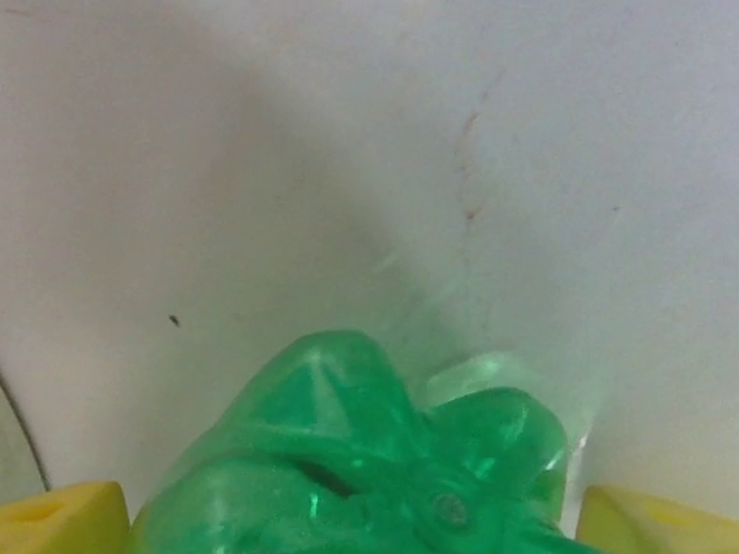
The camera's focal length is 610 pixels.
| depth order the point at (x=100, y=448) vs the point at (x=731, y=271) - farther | The point at (x=100, y=448) |
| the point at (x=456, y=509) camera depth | 2.9 inches |
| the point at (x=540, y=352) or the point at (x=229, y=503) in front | The point at (x=229, y=503) |
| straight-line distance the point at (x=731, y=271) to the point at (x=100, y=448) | 4.6 inches |
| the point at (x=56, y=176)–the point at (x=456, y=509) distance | 3.2 inches |
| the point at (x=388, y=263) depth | 3.5 inches |
